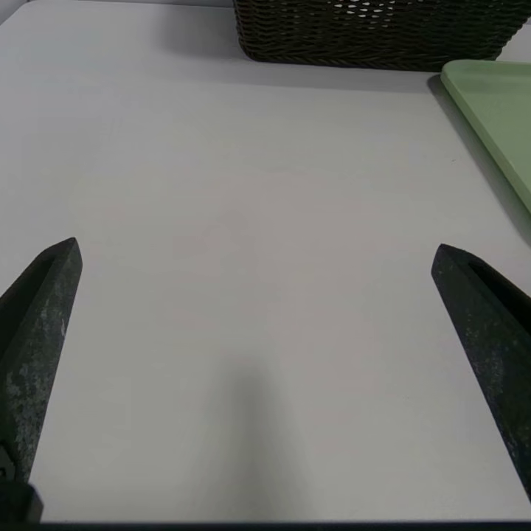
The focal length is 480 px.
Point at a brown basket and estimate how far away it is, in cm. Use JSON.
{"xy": [372, 34], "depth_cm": 40.7}
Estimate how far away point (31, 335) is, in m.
0.09
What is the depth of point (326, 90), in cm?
40.2
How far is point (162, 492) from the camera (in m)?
0.17
